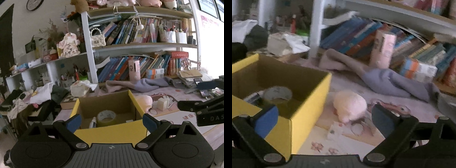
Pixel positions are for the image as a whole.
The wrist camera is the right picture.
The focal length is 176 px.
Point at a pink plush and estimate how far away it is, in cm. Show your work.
Pixel: (350, 102)
Edge pixels: (335, 109), (365, 100)
Apparent span = sqrt((365 - 335)**2 + (109 - 100)**2) = 31 px
True span ~ 8.5 cm
Depth = focal length * true span / apparent span = 176 * 8.5 / 31 = 48.3 cm
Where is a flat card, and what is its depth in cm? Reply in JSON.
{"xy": [338, 131], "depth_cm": 40.6}
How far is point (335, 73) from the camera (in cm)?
73.7
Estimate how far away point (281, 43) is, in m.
0.676
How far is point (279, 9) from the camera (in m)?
1.146
